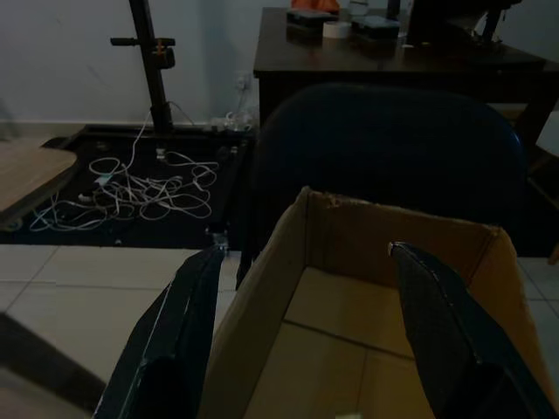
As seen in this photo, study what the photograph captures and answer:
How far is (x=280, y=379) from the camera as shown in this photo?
0.499 m

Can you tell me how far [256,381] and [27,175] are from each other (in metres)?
0.370

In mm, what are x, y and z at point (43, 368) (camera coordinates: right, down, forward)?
(-310, 213, 468)

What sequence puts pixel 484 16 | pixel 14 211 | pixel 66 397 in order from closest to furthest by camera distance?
pixel 14 211 < pixel 66 397 < pixel 484 16

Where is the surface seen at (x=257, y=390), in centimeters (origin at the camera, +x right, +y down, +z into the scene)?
(-3.1, 25.1, 48.4)

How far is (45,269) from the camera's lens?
1.195 m

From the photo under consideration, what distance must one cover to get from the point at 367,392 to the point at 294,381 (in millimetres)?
100

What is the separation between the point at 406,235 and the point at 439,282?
507 mm

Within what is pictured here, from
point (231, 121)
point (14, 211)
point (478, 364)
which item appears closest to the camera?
point (478, 364)

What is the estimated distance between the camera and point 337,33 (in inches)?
40.04

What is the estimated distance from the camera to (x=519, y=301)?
16.35 inches

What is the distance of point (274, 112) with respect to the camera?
1.904 feet

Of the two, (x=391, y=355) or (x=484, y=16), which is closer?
(x=391, y=355)

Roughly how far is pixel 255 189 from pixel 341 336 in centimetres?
27.1

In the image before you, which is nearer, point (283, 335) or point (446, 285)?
point (446, 285)

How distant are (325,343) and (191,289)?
50.9cm

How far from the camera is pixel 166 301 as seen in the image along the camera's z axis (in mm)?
79

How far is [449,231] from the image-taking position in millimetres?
537

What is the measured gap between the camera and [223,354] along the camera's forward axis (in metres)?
0.363

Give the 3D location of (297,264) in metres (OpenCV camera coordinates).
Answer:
(0.030, 0.100, 0.612)

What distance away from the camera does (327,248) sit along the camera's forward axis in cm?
62.5

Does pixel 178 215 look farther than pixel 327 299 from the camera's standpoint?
Yes

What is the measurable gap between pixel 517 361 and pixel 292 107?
21.11 inches
